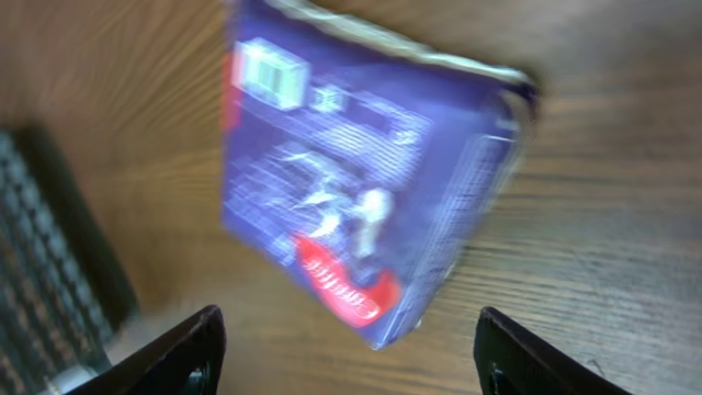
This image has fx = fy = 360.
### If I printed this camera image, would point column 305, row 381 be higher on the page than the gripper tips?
no

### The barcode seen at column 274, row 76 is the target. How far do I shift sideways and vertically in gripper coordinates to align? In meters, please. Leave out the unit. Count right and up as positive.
[-0.030, 0.056]

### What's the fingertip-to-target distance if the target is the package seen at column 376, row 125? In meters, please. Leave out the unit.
0.066

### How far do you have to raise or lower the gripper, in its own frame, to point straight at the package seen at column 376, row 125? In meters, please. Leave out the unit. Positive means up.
0.042

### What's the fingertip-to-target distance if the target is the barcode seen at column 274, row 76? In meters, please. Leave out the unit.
0.099

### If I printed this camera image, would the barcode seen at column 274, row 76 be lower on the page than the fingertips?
no

